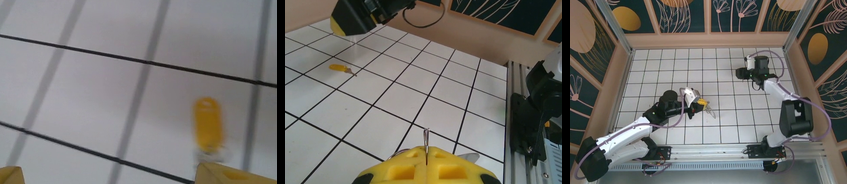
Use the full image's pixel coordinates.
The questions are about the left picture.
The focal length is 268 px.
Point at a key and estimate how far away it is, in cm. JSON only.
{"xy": [209, 124], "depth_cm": 23.1}
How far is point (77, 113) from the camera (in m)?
0.26
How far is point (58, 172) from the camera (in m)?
0.24
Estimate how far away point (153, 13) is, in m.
0.29
